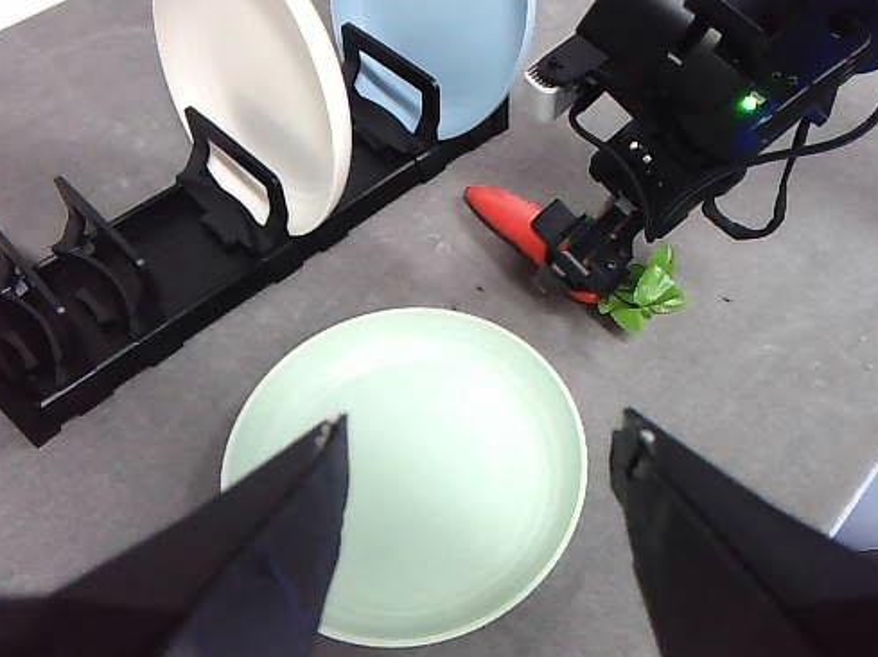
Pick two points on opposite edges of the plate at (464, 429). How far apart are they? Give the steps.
Actual size ≈ 19.2 cm
Edge pixels: (324, 333), (509, 607)
Size in the image = √((509 − 324)² + (607 − 333)²) = 331 px
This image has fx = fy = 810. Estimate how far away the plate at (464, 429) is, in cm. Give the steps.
Depth = focal length × actual size / size in the image = 810 × 19.2 / 331 = 47.0 cm
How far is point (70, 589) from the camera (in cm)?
7.8
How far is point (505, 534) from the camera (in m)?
0.443
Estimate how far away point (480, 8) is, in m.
0.584
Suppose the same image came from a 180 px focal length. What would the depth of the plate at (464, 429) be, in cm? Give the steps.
Depth = focal length × actual size / size in the image = 180 × 19.2 / 331 = 10.4 cm
